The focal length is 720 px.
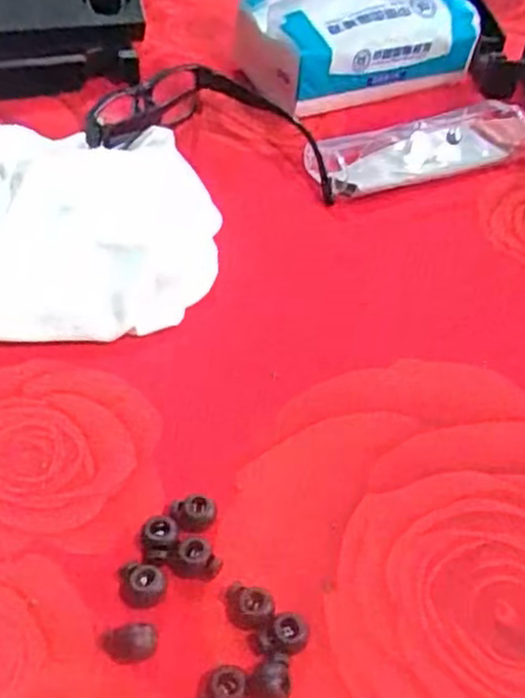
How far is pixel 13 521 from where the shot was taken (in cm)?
29.5

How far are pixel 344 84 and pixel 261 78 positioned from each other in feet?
0.19

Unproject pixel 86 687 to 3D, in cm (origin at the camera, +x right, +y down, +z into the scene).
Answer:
(-6.4, 12.2, 25.1)

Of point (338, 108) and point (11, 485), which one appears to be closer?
point (11, 485)

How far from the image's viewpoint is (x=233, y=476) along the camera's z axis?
0.32m

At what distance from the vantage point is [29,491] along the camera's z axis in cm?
30.5

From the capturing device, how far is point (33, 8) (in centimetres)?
51.1

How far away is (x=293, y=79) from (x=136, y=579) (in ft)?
1.17

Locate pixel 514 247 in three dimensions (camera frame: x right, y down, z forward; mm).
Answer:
(151, -60, 427)

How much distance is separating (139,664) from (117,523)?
6.0cm

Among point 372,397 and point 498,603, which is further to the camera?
point 372,397

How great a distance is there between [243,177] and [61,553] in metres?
0.28

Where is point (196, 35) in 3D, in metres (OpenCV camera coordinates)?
(-0.051, -0.246, 0.591)

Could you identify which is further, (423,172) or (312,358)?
(423,172)

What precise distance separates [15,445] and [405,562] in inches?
6.99

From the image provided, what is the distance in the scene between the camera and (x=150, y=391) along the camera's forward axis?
346 mm

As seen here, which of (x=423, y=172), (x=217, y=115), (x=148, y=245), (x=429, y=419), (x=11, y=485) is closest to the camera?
(x=11, y=485)

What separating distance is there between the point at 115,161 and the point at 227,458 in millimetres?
185

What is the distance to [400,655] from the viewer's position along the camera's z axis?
0.871 feet

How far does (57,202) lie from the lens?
15.33 inches

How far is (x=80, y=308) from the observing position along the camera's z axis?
1.178 ft

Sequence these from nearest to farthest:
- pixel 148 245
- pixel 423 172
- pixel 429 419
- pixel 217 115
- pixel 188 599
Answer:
pixel 188 599, pixel 429 419, pixel 148 245, pixel 423 172, pixel 217 115

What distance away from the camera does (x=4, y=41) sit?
0.51 meters
